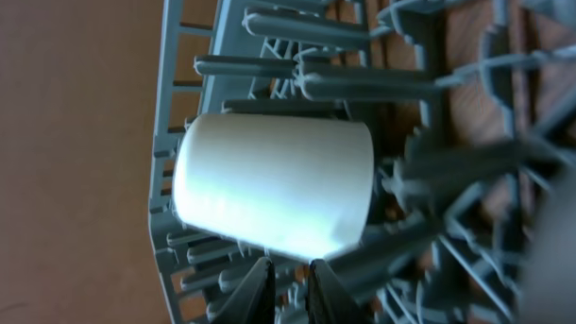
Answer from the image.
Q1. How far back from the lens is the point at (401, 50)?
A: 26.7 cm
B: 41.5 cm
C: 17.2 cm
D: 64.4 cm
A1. C

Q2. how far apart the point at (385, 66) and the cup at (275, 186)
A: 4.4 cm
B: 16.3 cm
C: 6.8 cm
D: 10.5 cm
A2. D

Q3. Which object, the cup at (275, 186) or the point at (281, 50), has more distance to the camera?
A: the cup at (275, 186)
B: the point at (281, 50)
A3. B

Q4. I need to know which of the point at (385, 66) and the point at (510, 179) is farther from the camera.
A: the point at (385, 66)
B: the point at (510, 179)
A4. A

